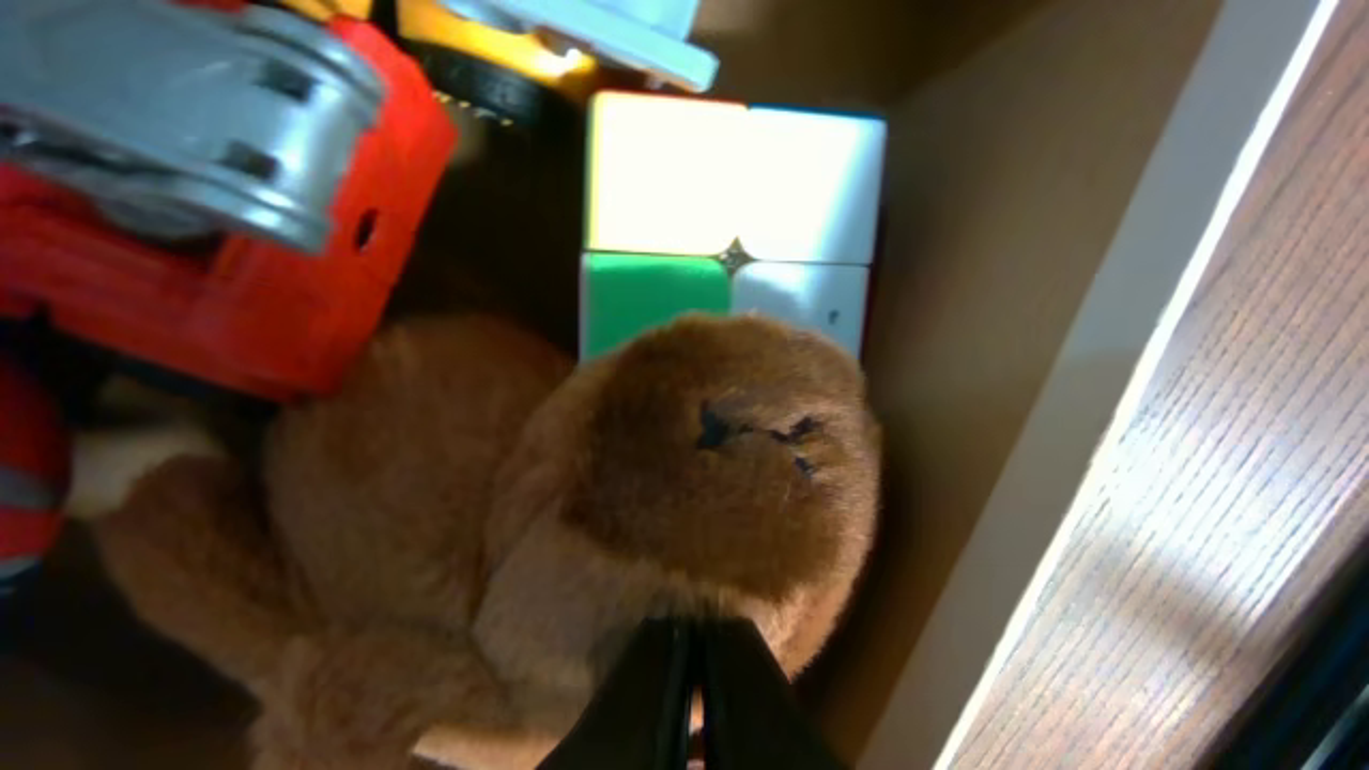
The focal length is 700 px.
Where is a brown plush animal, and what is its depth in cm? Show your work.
Location: (501, 503)
Endpoints: (101, 543), (869, 543)
Span in the image = 869 - 101 = 768 px
Real span ≈ 12.4 cm
Distance = focal length · real span / span in the image = 700 · 12.4 / 768 = 11.3 cm
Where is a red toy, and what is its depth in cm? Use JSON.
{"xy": [249, 313], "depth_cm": 9.4}
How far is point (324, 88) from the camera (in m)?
0.088
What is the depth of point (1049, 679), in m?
0.219
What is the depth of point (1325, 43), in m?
0.183
